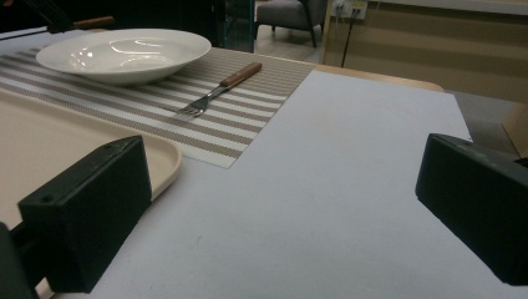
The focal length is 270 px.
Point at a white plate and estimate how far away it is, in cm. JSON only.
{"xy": [131, 56], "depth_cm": 41.8}
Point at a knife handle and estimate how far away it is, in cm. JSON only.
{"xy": [252, 69], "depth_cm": 39.1}
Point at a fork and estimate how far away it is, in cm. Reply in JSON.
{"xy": [194, 109], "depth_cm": 29.8}
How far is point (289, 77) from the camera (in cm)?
39.4
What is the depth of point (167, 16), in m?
1.31
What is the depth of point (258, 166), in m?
0.22
